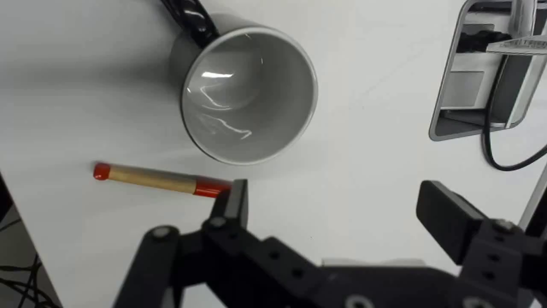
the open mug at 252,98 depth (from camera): 0.274 m
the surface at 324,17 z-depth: 0.276 m
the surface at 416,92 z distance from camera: 0.349 m
